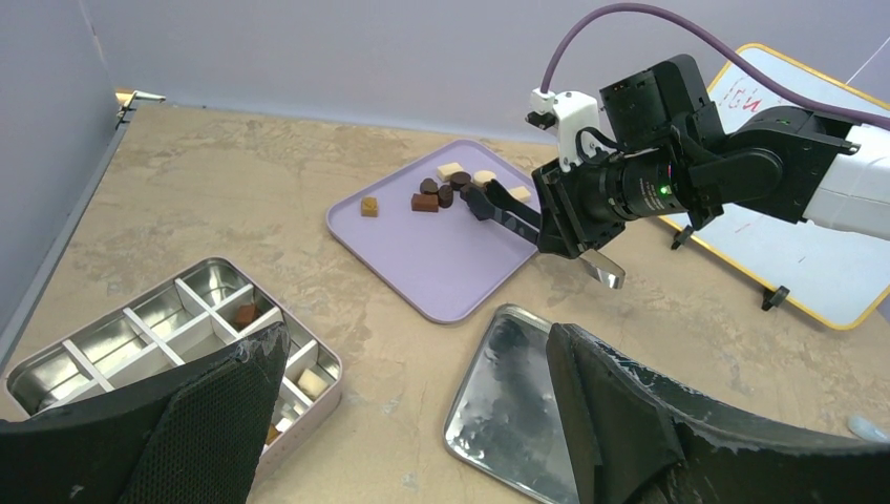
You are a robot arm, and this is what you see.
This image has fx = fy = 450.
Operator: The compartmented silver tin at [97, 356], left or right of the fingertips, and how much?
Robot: 11.5 inches to the left
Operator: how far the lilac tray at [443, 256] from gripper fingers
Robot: 16.5 inches
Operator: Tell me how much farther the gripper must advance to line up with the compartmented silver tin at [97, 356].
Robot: 4.3 inches
